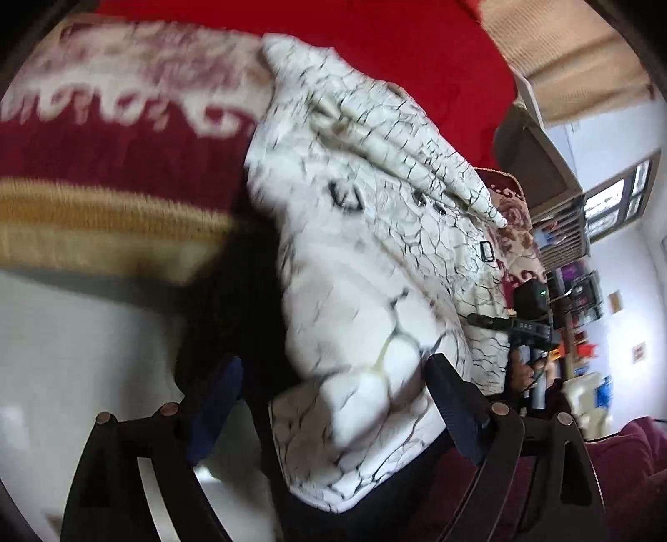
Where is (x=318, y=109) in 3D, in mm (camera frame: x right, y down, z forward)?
(-17, -199, 239)

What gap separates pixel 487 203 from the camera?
350 mm

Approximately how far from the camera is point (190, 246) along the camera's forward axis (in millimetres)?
214

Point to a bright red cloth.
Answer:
(409, 54)

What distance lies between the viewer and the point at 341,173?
0.237 metres

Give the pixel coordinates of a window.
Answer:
[613, 200]

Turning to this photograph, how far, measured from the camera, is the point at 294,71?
242 millimetres

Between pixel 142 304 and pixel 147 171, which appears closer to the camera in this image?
pixel 147 171

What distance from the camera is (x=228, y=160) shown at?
0.188 metres

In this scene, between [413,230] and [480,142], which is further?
[480,142]

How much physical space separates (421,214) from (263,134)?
20.5 centimetres

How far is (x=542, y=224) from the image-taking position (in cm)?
88.6

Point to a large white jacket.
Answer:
(367, 259)

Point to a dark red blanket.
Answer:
(104, 138)

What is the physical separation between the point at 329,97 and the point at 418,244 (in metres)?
0.204

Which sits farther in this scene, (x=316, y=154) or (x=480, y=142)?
(x=480, y=142)

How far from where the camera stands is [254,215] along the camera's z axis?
21.5 centimetres

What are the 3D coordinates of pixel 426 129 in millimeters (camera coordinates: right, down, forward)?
(150, -250, 335)

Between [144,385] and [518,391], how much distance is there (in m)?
0.625

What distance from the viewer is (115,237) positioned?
0.168 m

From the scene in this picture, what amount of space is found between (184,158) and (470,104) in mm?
858
